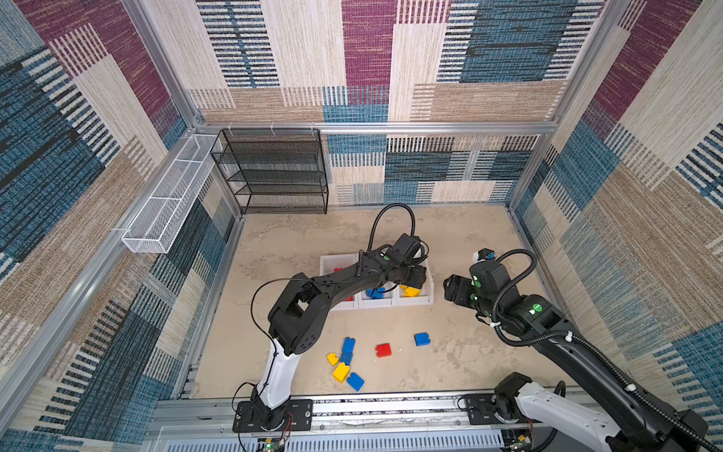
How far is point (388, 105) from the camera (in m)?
0.924
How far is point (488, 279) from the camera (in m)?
0.564
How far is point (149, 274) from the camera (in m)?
0.756
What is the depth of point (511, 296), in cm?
56.1
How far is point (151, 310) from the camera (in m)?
0.763
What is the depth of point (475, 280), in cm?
58.5
